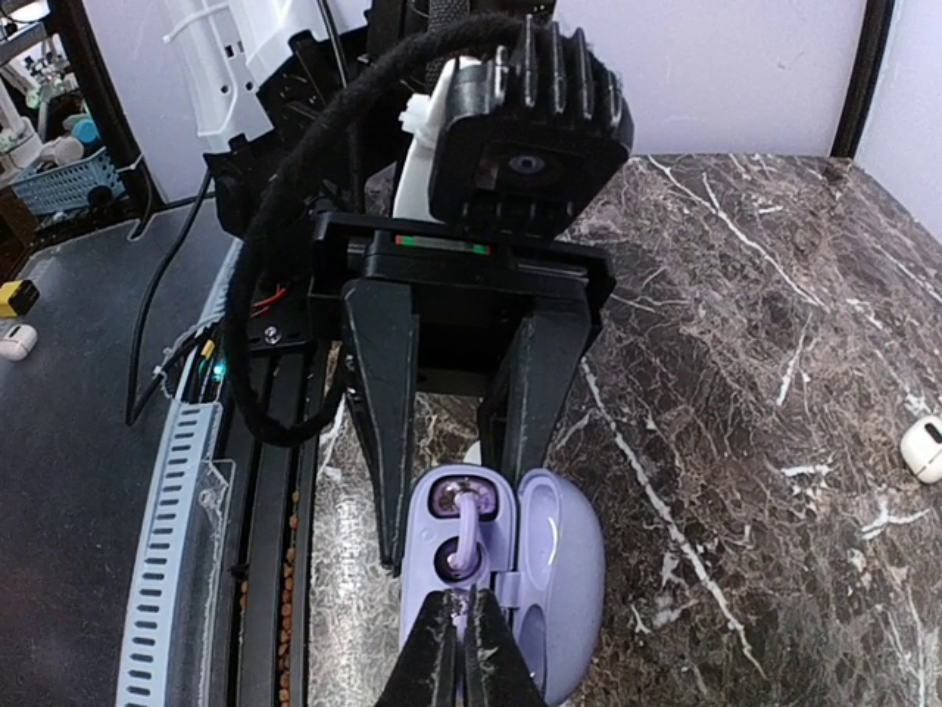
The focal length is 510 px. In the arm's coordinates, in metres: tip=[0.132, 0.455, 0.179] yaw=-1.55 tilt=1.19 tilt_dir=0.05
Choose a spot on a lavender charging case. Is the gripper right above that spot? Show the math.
Lavender charging case: pixel (545, 578)
Where the gripper would land: (482, 683)
Offset right in the image ≈ 0.019 m
Offset up in the image ≈ 0.009 m
Image right, in the arm's axes = (cos(yaw), sin(yaw)) = (cos(-1.55), sin(-1.55)) = (0.021, -1.000)
Image up, in the arm's axes = (-sin(yaw), cos(yaw)) = (1.000, 0.021)
Move = offset right × image right + offset up × image up = 0.019 × (0.021, -1.000) + 0.009 × (1.000, 0.021) = (0.009, -0.019) m
Target = tip + move = (0.132, 0.455) + (0.009, -0.019) = (0.141, 0.436) m
Distance to move = √(0.009² + (-0.019)²) = 0.021 m
Lined up (within 0.02 m)? 0.021 ≥ 0.02, so no
